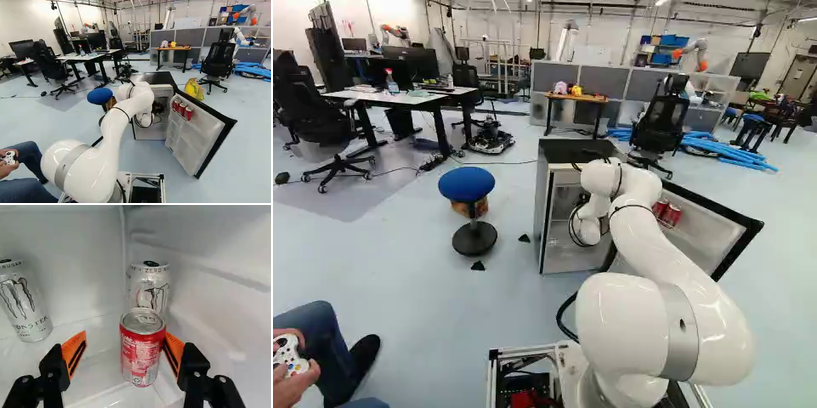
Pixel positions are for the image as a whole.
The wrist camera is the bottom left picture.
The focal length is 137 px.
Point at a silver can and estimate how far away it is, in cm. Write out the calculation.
Pixel: (151, 287)
Opposite edges: (126, 284), (168, 291)
Apparent span = sqrt((168 - 126)**2 + (291 - 284)**2) = 43 px
True span ~ 5.9 cm
Depth = focal length * true span / apparent span = 137 * 5.9 / 43 = 18.8 cm
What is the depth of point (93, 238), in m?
0.281
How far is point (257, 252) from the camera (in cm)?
11.4
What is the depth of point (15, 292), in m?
0.213
